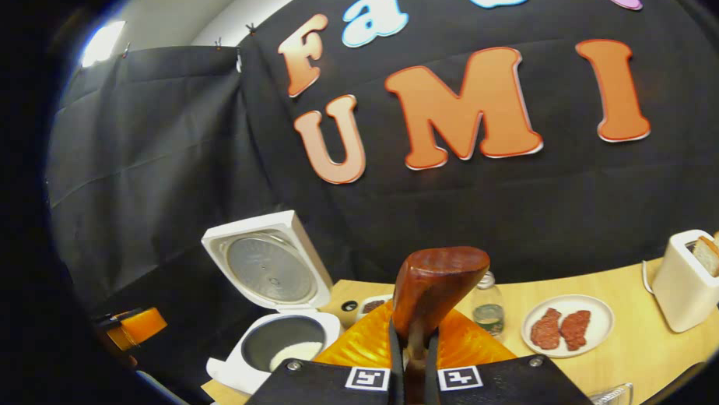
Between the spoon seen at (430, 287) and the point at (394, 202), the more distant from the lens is the point at (394, 202).
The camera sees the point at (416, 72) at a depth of 56 cm.
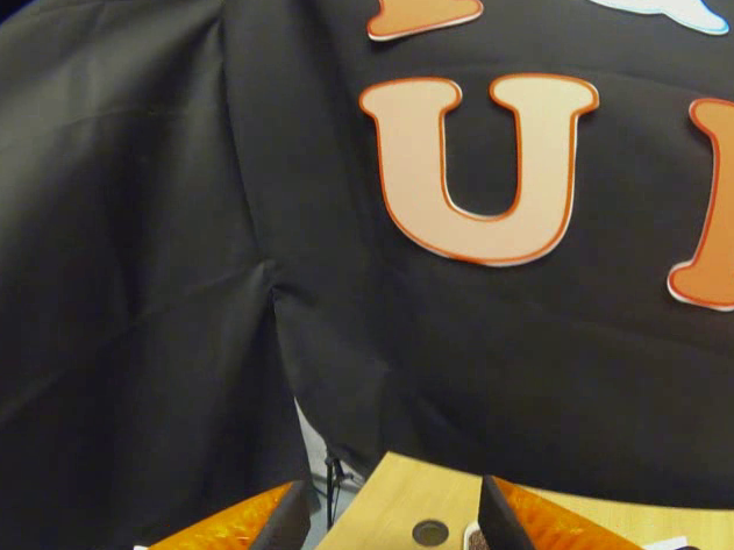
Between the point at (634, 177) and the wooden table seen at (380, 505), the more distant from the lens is the wooden table seen at (380, 505).
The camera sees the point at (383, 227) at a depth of 60 cm.
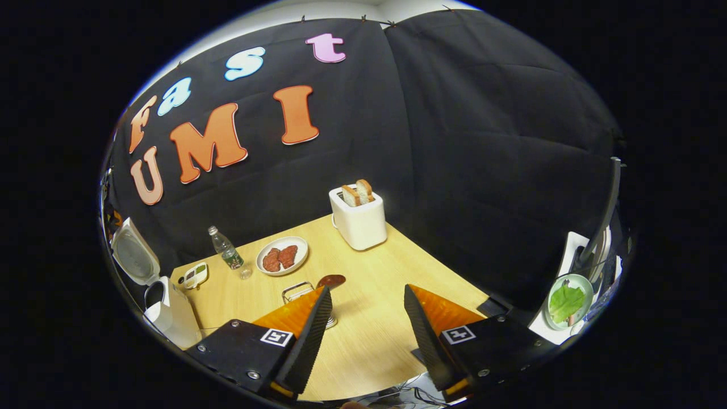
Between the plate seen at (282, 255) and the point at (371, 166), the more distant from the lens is the point at (371, 166).
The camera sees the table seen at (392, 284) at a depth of 42 cm.
